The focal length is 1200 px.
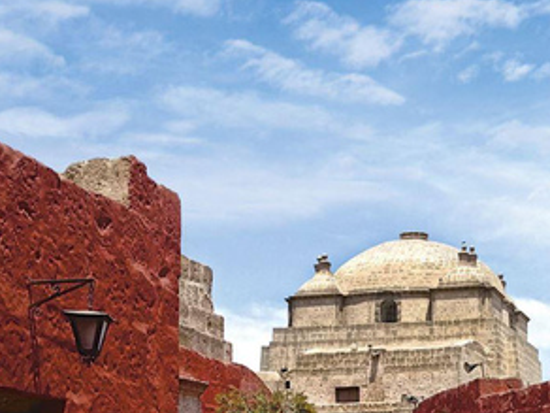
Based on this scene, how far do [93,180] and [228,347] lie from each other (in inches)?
460

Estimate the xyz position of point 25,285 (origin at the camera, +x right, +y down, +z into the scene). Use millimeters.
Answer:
(-1477, 482, 7403)

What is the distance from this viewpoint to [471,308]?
41957mm

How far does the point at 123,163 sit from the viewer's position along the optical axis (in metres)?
9.12

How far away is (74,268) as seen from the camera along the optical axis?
315 inches

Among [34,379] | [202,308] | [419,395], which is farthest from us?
[419,395]

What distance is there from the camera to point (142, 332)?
8.91m

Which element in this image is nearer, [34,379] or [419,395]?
[34,379]

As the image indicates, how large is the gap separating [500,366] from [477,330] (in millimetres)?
1605

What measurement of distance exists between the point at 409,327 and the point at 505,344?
12.4 ft

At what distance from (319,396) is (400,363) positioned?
2.96 meters

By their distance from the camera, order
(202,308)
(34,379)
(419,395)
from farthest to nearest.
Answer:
(419,395) → (202,308) → (34,379)

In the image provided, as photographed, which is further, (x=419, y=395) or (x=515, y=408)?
(x=419, y=395)

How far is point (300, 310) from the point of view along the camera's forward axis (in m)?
45.0

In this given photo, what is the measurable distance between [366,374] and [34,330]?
32728 millimetres

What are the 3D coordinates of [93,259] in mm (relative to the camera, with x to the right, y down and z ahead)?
(-1207, 362, 8276)

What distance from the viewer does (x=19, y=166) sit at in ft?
24.6

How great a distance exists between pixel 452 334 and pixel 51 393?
34.8 meters

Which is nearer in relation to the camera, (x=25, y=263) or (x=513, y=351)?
(x=25, y=263)

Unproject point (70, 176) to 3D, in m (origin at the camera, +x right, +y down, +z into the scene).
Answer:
(-1.50, -0.21, 9.23)

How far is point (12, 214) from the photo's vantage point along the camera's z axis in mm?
7353

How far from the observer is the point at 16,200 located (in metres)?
7.41

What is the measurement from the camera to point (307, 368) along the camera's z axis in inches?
1603
